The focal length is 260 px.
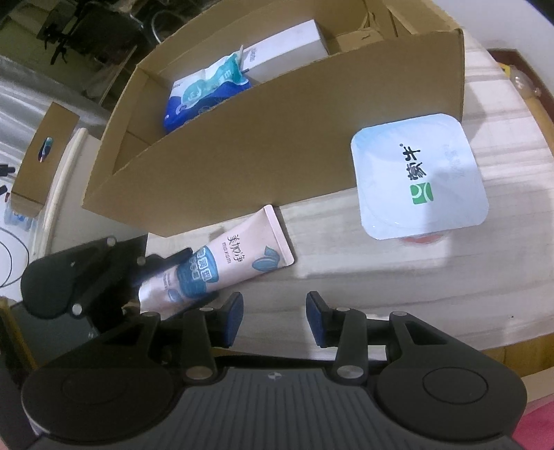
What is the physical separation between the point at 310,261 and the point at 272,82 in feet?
0.407

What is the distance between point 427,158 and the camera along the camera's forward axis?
10.3 cm

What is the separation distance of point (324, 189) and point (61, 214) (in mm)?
586

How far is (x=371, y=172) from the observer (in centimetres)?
11.5

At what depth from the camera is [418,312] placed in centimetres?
13.9

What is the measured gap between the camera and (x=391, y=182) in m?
0.110

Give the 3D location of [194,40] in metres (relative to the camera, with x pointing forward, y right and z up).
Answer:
(0.238, -0.099, 0.243)

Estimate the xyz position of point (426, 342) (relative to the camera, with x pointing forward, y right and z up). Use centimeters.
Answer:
(6.8, 4.9, -3.3)

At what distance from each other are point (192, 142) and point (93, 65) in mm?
1825

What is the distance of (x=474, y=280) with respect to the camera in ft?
0.409

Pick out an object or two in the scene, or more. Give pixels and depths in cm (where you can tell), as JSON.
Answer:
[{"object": "white carton", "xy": [287, 45], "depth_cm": 21.5}, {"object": "yogurt cup", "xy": [419, 177], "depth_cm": 10.3}, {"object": "small cardboard box", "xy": [42, 156]}, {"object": "blue-and-white wipes pack", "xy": [204, 90], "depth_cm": 26.0}]

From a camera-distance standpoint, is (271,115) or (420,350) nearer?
(420,350)

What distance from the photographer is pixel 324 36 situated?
0.771ft

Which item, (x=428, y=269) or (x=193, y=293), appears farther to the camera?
(x=193, y=293)

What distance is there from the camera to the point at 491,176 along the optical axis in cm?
13.0

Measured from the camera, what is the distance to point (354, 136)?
0.124 m

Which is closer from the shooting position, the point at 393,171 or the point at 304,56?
the point at 393,171

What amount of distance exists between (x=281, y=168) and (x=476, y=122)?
161 mm
